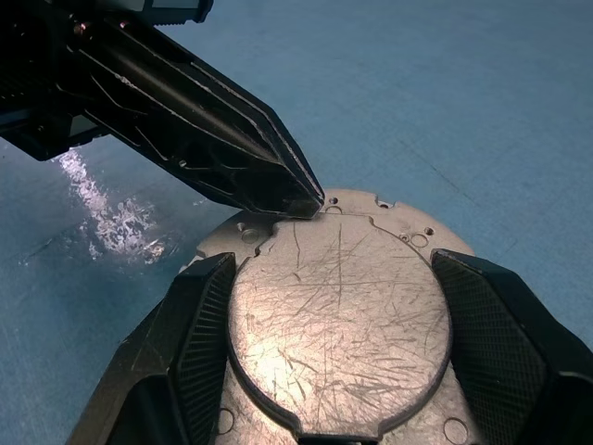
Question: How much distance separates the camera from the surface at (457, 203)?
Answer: 0.180 meters

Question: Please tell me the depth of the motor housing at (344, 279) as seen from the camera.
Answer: 0.095 meters

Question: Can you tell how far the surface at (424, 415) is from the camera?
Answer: 0.077 meters

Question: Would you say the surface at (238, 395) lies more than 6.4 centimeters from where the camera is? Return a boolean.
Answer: True

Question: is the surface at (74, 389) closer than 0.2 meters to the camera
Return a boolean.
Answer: True

